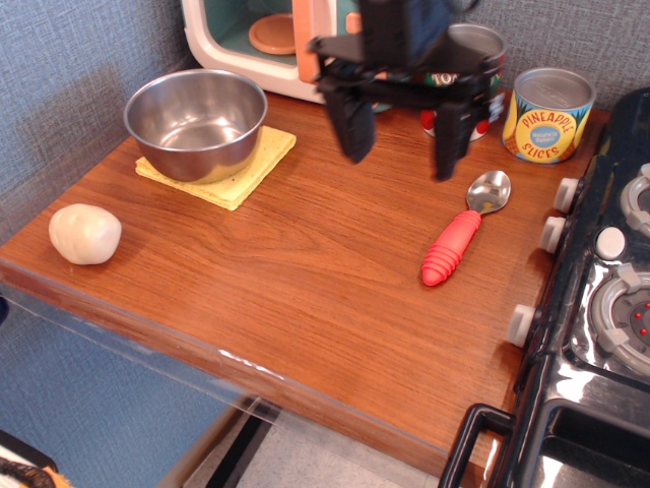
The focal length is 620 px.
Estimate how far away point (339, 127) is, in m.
0.344
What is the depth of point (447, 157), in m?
0.318
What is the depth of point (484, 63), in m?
0.288
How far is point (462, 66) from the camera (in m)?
0.289
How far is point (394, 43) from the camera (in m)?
0.291
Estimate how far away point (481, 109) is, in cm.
29.8
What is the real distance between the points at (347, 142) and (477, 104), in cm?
8.1
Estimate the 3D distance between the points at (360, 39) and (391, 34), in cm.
3.9
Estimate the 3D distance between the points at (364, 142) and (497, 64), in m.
0.096
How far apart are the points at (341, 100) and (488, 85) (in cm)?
7.8
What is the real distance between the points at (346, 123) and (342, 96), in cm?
1.8
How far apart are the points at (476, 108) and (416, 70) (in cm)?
3.4
